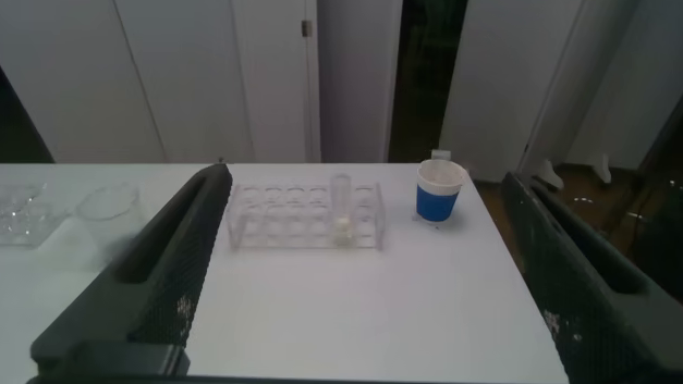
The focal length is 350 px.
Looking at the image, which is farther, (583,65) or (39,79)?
(583,65)

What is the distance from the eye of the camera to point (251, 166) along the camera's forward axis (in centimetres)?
73.9

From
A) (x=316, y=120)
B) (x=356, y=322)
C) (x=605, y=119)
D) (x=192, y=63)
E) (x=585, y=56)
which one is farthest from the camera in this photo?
(x=605, y=119)

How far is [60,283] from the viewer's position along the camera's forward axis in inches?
19.78

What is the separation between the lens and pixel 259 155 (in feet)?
5.041

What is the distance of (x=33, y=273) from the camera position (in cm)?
51.4

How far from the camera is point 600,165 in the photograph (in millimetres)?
1866

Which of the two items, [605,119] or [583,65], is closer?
[583,65]

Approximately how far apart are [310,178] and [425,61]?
235.1 cm

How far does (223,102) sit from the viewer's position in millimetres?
1412

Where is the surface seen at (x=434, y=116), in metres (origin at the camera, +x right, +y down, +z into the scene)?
(0.636, -0.517, 2.443)

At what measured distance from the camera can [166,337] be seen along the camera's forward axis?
7.8 cm

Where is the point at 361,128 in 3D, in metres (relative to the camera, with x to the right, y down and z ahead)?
(0.076, -0.247, 1.391)

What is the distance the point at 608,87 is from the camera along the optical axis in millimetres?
1691

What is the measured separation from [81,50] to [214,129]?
0.525 metres

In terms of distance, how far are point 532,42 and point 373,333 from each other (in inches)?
55.14

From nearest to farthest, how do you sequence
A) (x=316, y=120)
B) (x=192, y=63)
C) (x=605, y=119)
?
(x=316, y=120), (x=192, y=63), (x=605, y=119)

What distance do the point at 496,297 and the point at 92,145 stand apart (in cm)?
160.7

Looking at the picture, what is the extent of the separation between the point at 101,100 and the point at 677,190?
2.261 meters

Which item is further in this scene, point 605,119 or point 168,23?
point 605,119

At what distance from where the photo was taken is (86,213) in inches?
18.43

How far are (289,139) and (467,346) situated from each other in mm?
1007

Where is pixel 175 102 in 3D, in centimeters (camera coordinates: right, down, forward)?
(-67.0, -36.1, 141.4)
